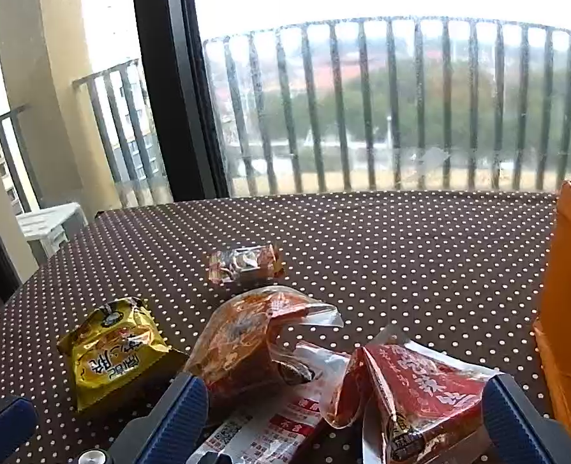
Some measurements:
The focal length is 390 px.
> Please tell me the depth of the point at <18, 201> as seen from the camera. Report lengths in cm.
It's about 200.8 centimeters away.
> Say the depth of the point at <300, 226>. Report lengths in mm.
It's roughly 402 millimeters from the lens.
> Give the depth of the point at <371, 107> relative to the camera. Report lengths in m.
About 0.601 meters from the camera.
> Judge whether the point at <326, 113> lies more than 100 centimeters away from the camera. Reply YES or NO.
NO
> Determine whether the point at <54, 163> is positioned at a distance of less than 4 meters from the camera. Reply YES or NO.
YES
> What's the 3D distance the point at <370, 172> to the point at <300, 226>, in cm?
30.2 centimeters
